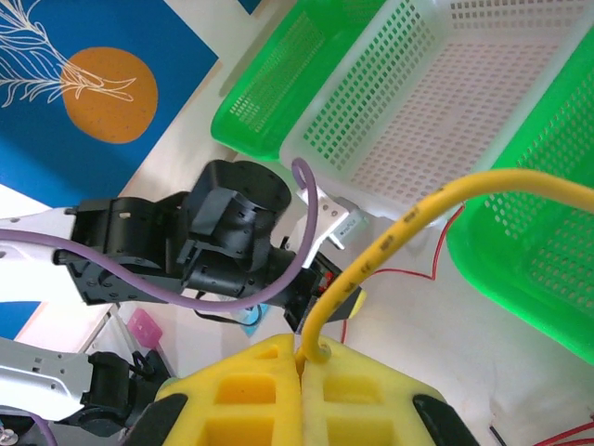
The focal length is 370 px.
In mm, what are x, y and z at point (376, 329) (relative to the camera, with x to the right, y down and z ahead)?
(90, 118, 405)

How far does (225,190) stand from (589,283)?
31.2 cm

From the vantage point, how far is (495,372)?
0.32m

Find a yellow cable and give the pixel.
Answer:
(408,218)

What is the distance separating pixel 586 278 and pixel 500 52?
12.30 inches

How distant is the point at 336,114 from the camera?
505 mm

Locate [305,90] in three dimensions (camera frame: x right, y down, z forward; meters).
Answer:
(0.021, -0.257, 0.707)

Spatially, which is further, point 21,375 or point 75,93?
point 75,93

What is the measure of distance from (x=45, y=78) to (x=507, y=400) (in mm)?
746

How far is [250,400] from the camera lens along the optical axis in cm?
7.2

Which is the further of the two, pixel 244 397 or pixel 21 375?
pixel 21 375

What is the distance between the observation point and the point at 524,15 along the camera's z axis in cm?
44.1

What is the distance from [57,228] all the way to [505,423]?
1.292 feet

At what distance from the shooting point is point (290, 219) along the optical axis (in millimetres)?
571

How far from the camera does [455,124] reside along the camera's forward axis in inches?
18.12

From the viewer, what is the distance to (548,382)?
0.967 ft

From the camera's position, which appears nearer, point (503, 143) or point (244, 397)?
point (244, 397)

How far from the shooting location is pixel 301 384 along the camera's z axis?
0.07 m
